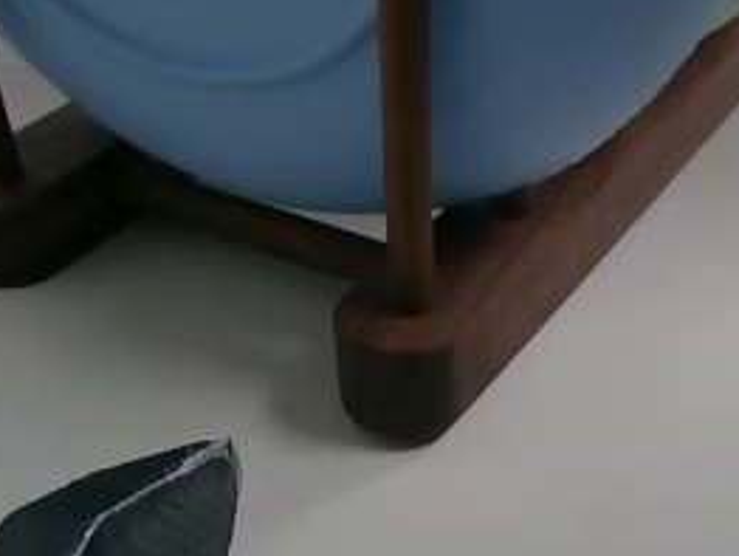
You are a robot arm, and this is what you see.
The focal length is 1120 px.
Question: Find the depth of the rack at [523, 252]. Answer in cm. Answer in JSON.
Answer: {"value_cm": 20.9}

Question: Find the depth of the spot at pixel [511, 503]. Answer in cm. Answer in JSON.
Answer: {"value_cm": 18.3}

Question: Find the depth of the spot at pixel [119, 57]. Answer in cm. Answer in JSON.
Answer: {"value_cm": 21.6}

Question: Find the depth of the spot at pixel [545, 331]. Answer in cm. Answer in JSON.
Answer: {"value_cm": 22.1}

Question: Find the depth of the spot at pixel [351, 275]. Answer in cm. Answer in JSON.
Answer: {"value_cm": 22.4}

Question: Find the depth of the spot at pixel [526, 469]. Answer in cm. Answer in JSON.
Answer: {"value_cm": 18.9}

